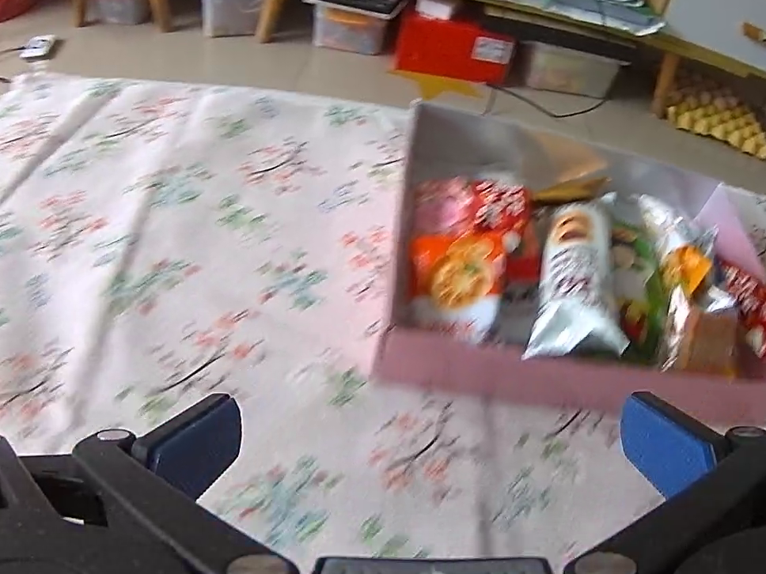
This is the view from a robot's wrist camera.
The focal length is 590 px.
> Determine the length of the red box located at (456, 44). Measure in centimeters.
Somewhere around 23 cm.
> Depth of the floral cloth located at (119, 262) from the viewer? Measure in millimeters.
Roughly 302 mm.
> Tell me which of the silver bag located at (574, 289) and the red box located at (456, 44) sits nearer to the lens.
It's the silver bag.
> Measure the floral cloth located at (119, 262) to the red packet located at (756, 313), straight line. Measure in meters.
~0.38 m
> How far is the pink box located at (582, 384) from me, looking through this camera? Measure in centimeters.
It's roughly 28 cm from the lens.
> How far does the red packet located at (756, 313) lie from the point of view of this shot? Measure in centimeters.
Somewhere near 32 cm.
